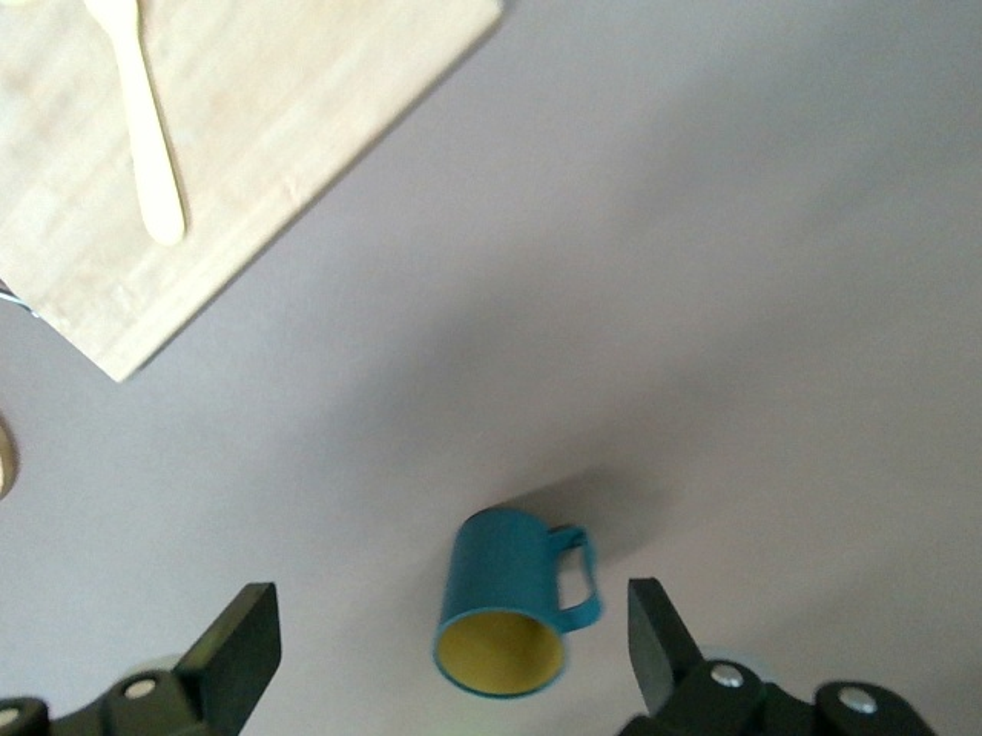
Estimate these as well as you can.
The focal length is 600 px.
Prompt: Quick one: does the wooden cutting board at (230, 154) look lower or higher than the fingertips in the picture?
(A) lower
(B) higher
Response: B

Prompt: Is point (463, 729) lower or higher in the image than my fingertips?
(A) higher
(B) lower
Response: B

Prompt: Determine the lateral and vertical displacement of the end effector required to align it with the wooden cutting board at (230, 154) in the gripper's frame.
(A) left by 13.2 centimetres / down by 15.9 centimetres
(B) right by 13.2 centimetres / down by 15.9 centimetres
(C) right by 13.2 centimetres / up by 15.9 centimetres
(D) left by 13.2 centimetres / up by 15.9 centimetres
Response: D

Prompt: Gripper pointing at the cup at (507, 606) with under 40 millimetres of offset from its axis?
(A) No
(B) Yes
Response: A

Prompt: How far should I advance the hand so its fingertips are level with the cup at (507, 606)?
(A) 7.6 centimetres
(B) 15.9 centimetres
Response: B

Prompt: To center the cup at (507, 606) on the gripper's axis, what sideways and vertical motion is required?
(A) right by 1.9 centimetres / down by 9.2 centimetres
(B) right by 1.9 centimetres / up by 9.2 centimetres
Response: A

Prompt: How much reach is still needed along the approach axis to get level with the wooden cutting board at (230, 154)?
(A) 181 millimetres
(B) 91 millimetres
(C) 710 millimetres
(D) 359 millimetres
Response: A

